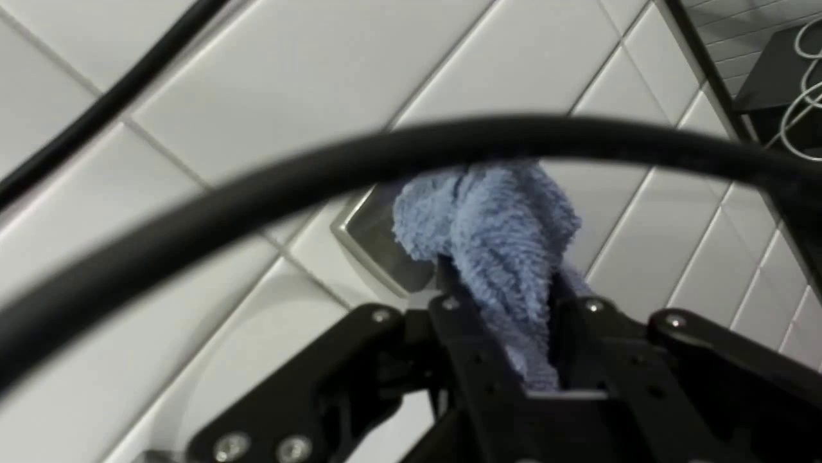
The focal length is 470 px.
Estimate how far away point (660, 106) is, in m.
0.327
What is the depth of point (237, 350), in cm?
20.6
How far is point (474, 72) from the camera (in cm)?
25.1
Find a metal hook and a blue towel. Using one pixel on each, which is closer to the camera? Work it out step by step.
Metal hook: pixel (385, 247), depth ~ 21.6 cm
Blue towel: pixel (501, 232), depth ~ 14.2 cm
Comparison: 14.2 < 21.6
Closer to the camera: blue towel
